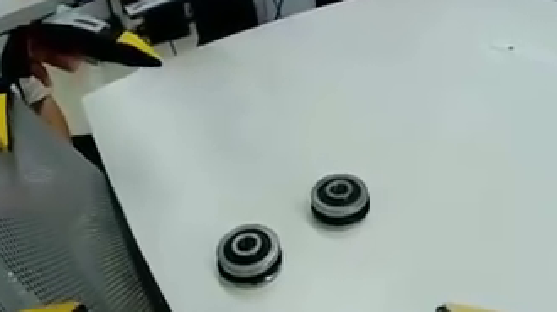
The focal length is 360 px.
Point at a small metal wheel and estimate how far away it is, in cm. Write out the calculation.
Pixel: (247, 252)
Opposite edges: (216, 255), (281, 255)
Size in the image = 281 - 216 = 65 px
True size ≈ 4.1 cm
Depth = focal length · true size / size in the image = 360 · 4.1 / 65 = 22.7 cm
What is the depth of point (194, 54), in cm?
65.8
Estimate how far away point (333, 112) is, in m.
0.38
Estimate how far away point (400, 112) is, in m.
0.35
